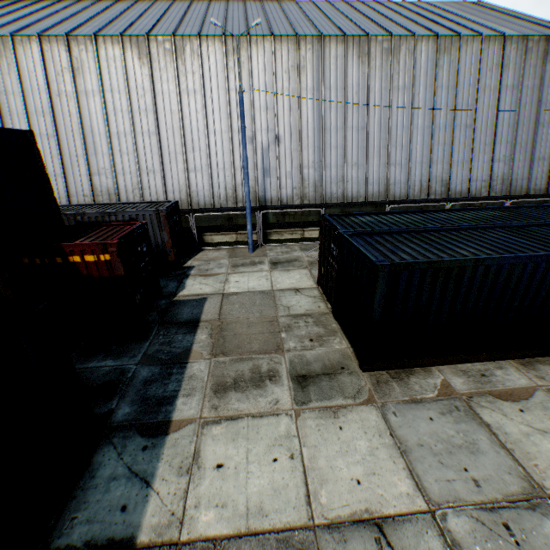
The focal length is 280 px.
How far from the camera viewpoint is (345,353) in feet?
25.5

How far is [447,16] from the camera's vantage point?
68.4 ft

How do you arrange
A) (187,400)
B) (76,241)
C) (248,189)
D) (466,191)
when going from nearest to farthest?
(187,400)
(76,241)
(248,189)
(466,191)

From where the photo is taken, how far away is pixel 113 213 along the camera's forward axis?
487 inches

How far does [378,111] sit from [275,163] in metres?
7.31

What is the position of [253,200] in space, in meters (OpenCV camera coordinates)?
(-1.37, -4.83, 17.86)

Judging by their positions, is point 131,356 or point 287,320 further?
point 287,320

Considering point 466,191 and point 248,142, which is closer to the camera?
point 248,142

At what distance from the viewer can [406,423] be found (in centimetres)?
577

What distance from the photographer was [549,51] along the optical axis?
17.6m

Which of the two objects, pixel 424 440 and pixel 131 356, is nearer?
pixel 424 440

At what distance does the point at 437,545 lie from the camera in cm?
399

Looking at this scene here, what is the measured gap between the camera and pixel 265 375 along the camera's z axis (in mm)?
7082

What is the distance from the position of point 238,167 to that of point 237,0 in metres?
18.3

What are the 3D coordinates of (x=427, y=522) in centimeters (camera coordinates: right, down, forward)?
(235, 381, 424)

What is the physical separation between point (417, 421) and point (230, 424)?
12.9 feet

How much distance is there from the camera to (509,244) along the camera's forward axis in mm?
7133

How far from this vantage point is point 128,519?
4371 millimetres

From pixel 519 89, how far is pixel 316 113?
13.4 m

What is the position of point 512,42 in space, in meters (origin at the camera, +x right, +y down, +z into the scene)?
(14.93, -14.61, 17.28)

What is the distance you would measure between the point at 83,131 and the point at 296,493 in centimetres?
2057

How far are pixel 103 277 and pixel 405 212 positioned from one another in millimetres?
10869

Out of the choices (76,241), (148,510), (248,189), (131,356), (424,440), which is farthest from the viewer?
(248,189)
